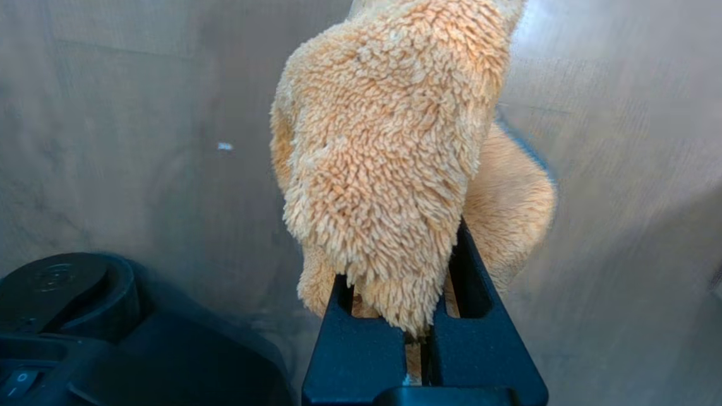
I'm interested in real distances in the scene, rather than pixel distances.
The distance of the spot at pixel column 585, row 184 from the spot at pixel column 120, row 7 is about 48.5 centimeters.
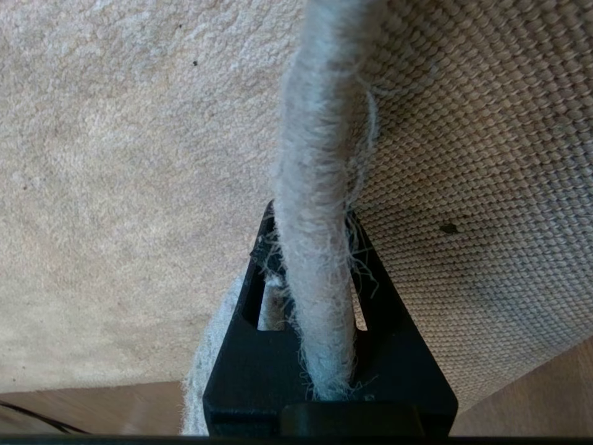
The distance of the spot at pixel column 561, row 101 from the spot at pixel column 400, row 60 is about 6.0 centimeters.
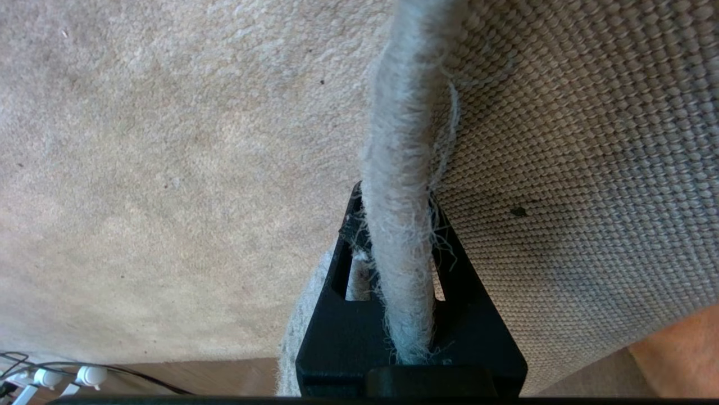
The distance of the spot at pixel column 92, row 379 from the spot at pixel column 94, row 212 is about 62.4 centimeters.
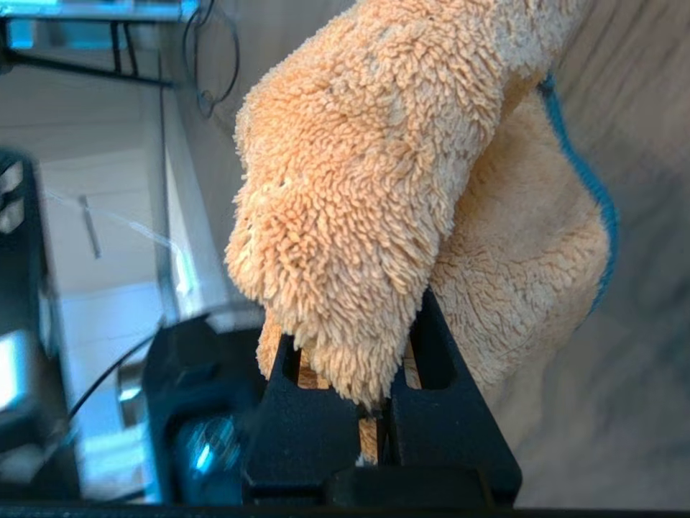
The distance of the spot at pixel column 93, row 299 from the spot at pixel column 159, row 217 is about 72.6 centimeters.
